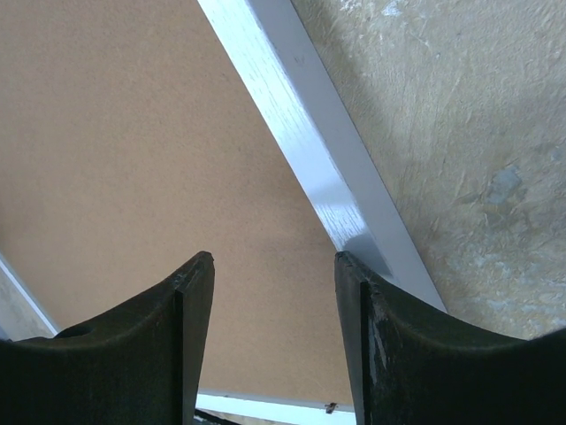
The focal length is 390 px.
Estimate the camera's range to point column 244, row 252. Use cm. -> It's 19.8 cm away.
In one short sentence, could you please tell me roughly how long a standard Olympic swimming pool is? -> A standard Olympic swimming pool is 50 metres long.
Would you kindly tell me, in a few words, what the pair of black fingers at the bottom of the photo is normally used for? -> Grasping and picking up objects
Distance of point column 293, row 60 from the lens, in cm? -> I'd estimate 13.3 cm.
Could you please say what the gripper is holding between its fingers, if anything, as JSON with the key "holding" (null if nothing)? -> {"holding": null}
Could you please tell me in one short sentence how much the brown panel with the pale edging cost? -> I can't tell what the panel cost from the photo.
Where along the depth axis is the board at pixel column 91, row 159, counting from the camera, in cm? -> Roughly 23.0 cm.
